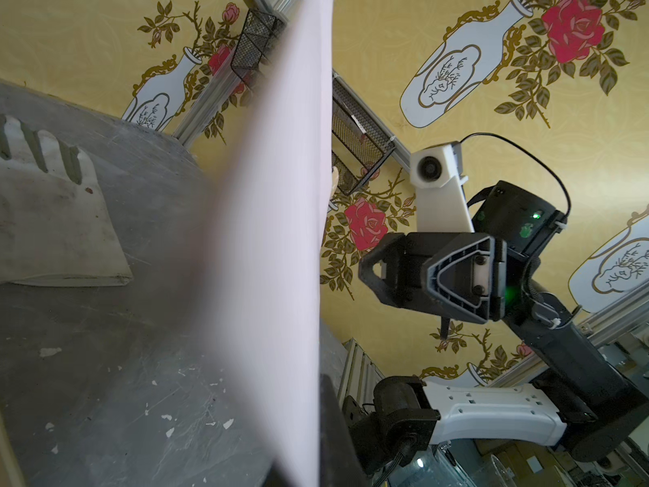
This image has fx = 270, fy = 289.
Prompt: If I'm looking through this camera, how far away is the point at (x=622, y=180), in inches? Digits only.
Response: 24.0

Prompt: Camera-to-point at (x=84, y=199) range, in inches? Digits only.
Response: 13.6

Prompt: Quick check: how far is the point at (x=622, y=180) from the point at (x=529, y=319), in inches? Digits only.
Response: 21.5

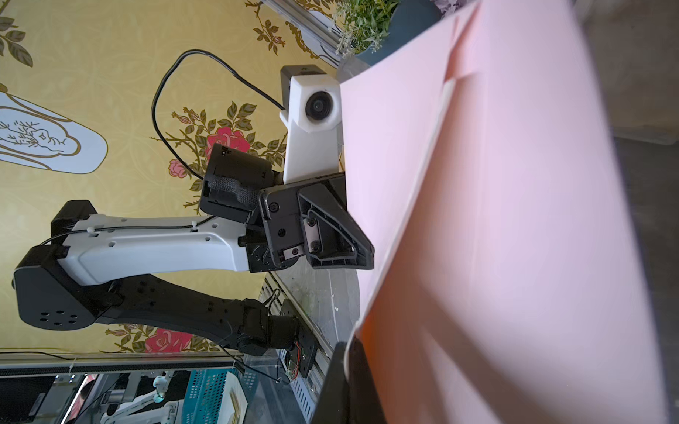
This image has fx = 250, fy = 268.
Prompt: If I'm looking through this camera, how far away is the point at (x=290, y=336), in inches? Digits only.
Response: 20.7

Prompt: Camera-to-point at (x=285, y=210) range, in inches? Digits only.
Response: 7.8

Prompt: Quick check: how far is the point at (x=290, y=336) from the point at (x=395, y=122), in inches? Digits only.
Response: 21.0

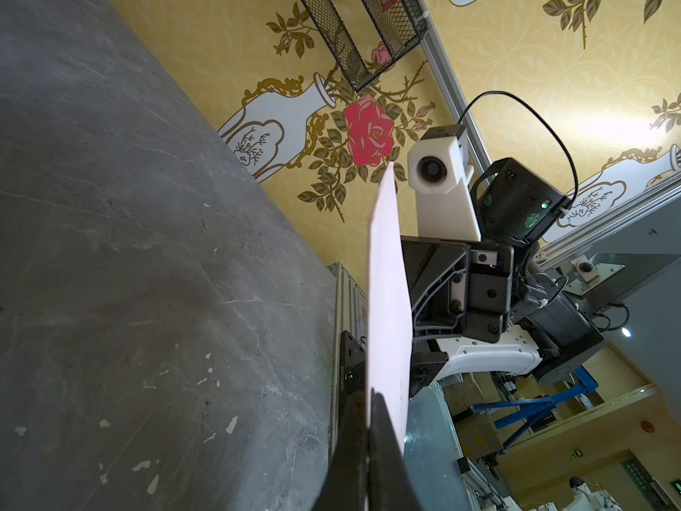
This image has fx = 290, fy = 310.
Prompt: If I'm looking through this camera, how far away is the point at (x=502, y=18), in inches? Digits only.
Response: 19.6

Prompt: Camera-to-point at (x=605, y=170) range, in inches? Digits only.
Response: 24.1

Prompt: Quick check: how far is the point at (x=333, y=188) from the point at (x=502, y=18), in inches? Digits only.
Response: 17.3

